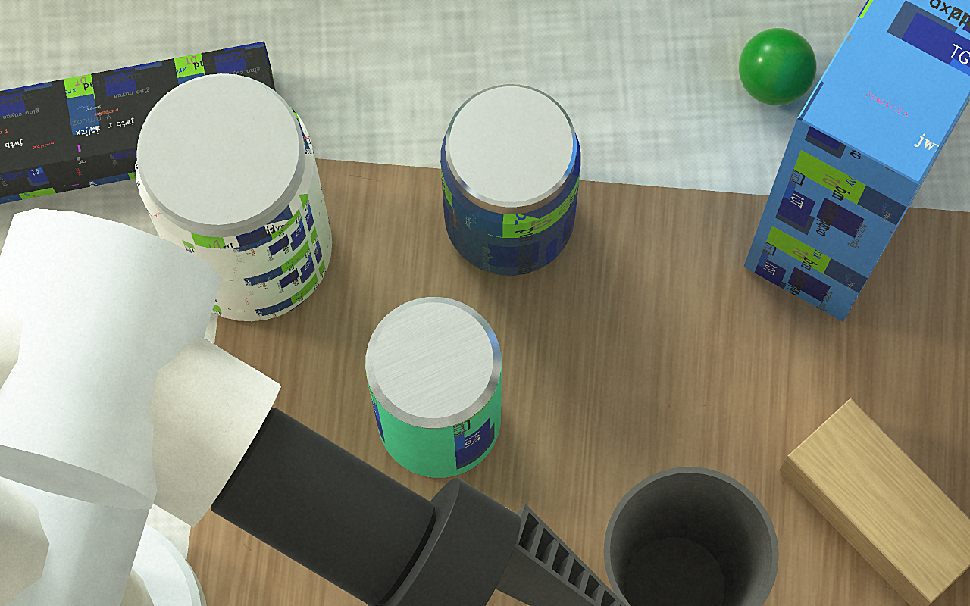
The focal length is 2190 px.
The estimated depth of the jar at (510,179) from the camera is one hundred nine centimetres.
The estimated depth of the ball at (777,67) from the camera is one hundred eighteen centimetres.
The range from the camera to the can at (436,385) is one hundred five centimetres.
From the lens, point (145,138) is about one hundred six centimetres away.
In this image, the depth of point (718,449) is roughly one hundred seventeen centimetres.
Between point (546,580) and point (708,34), the more distant from the lens is point (708,34).
